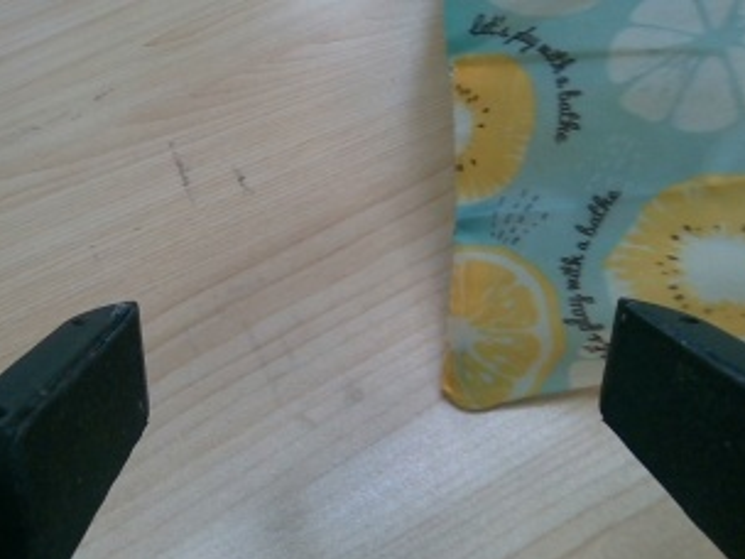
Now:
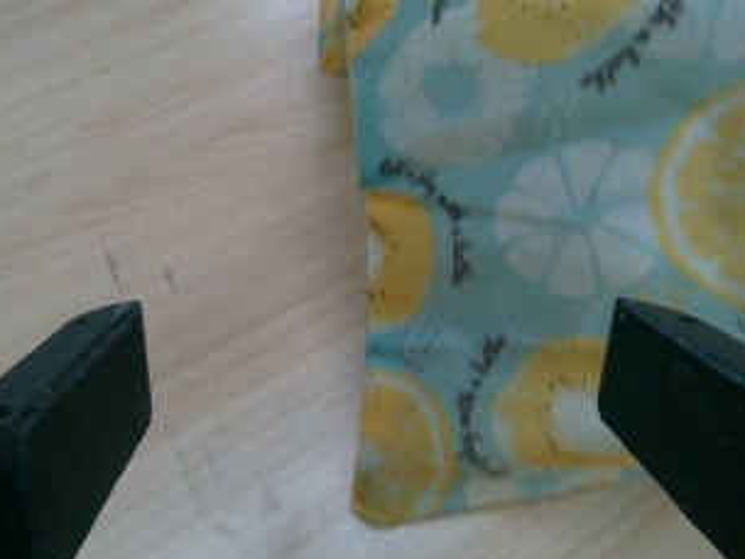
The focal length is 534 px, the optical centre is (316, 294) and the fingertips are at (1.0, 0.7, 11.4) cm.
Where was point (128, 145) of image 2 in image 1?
[195, 59]
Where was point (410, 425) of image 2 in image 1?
[508, 297]
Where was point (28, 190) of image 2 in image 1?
[95, 102]
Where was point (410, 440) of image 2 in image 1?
[510, 311]
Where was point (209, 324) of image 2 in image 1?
[284, 223]
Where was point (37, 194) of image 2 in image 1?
[105, 107]
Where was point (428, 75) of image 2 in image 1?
out of view
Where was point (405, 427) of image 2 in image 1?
[503, 300]
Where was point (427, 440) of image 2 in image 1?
[530, 309]
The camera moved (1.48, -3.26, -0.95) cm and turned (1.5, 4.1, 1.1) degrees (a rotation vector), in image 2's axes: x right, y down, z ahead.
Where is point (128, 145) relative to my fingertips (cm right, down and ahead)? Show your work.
In image 1: (195, 59)
Lens distortion: small
With the camera's turn undone = (195, 59) rotated by (-1.5, -4.1, -1.1) degrees = (151, 74)
Parallax in y = 74 − 145 = -71 px
Pixels from centre = 74 − 294 = -220 px
Depth = (focal length × move down − pixels from centre × move ahead) ÷ parallax = (534 × (-3.26) − (-220) × (-0.95)) ÷ (-71) = (-1740.84 − 209) ÷ (-71) = -1949.84 ÷ (-71) = 27.5 cm
Right of the camera = (x − centre x) × depth ÷ focal length = (128 − 316) × 27.5 ÷ 534 = -9.7 cm
Down from the camera = (y − centre y) × depth ÷ focal length = (145 − 294) × 27.5 ÷ 534 = -7.7 cm
Offset = (right, down, depth) − fingertips = (-9.7, -7.7, 27.5) − (1.0, 0.7, 11.4) = (-10.7, -8.4, 16.1) cm
Between the fingers? no
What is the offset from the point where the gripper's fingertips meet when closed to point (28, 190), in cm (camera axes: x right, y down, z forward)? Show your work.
In image 1: (95, 102)
Lens distortion: small
With the camera's turn undone = (95, 102) rotated by (-1.5, -4.1, -1.1) degrees = (47, 116)
Parallax in y = 116 − 190 = -74 px
Pixels from centre = 116 − 294 = -178 px
Depth = (focal length × move down − pixels from centre × move ahead) ÷ parallax = (534 × (-3.26) − (-178) × (-0.95)) ÷ (-74) = (-1740.84 − 169.1) ÷ (-74) = -1909.94 ÷ (-74) = 25.8 cm
Right of the camera ≈ -14.1 cm
Down from the camera ≈ -5.1 cm
Offset = (right, down, depth) − fingertips = (-14.1, -5.1, 25.8) − (1.0, 0.7, 11.4) = (-15.1, -5.8, 14.4) cm
Between the fingers? no
